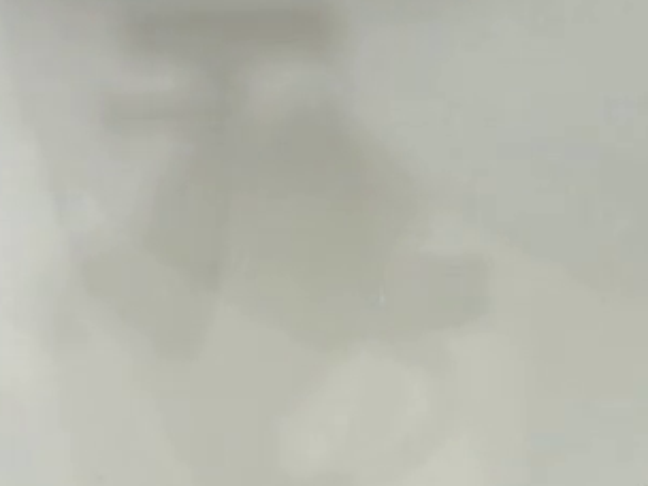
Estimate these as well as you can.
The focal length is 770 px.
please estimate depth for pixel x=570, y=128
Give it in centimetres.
29.9
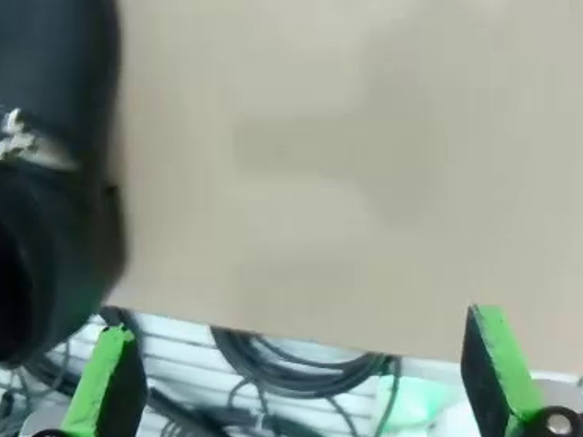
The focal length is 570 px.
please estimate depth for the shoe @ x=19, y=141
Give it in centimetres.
23.0
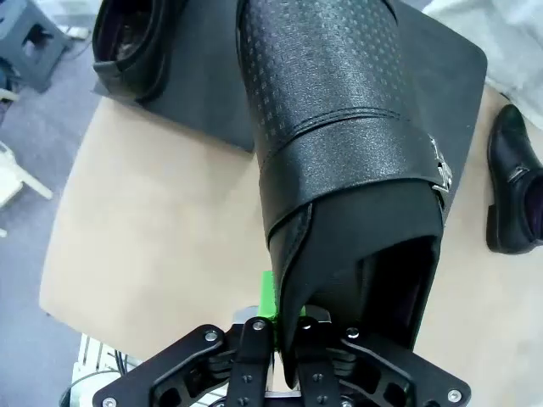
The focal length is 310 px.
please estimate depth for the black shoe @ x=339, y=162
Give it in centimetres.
8.7
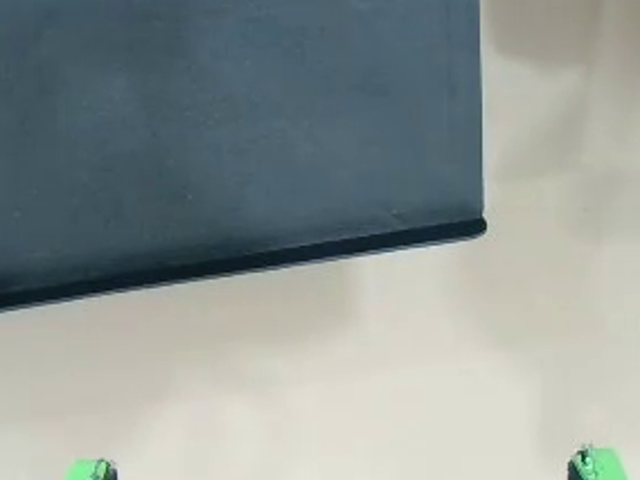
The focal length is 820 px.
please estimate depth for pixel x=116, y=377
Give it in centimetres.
30.8
